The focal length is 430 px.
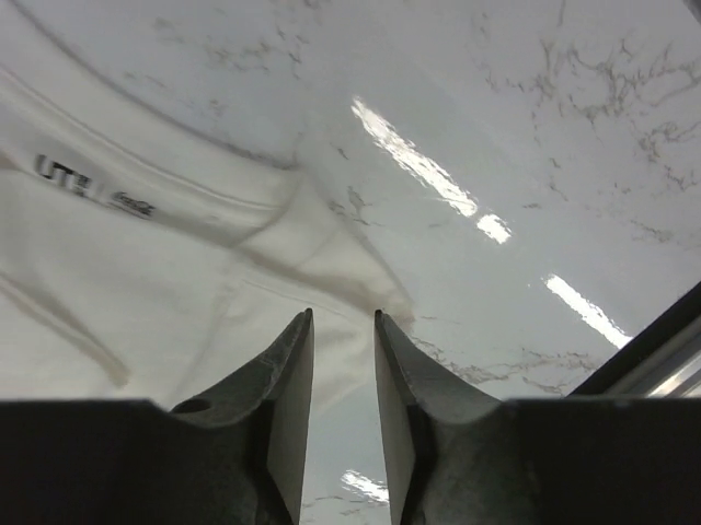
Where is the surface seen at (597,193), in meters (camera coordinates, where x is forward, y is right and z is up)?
(0.201, 0.118, 0.033)

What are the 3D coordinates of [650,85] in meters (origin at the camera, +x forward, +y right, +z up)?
(0.183, 0.131, 0.077)

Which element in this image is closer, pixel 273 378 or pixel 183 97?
pixel 273 378

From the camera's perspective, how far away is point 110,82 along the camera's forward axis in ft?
0.550

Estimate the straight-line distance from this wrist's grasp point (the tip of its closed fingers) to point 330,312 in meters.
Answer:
0.066

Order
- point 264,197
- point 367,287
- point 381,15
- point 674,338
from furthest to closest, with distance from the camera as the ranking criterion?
point 674,338 > point 367,287 > point 264,197 > point 381,15

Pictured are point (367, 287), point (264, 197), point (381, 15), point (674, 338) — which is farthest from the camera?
point (674, 338)

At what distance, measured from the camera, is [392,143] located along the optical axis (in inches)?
7.28

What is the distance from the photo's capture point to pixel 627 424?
33 mm

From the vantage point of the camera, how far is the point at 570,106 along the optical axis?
0.605 ft

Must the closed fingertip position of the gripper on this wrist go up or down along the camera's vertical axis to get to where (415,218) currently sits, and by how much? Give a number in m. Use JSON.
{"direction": "up", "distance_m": 0.042}

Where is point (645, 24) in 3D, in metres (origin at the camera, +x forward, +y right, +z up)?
(0.174, 0.122, 0.098)

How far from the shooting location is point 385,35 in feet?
0.553

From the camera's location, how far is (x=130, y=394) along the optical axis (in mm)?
224

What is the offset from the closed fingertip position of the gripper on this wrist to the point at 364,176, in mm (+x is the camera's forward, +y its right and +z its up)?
(41, 9, 59)

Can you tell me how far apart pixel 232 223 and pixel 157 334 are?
0.231 ft

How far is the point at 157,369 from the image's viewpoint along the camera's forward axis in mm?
219

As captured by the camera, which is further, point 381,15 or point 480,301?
point 480,301

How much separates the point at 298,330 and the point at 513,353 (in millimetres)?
155

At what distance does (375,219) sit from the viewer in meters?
0.198

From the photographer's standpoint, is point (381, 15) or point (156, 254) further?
point (156, 254)

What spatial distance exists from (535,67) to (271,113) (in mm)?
112

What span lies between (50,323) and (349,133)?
0.168 m

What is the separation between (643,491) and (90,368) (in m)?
0.243

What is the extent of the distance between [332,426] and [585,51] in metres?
0.221

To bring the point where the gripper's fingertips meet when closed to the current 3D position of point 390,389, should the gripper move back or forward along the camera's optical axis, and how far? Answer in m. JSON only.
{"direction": "back", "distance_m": 0.055}

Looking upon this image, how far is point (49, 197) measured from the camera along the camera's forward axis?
182 mm
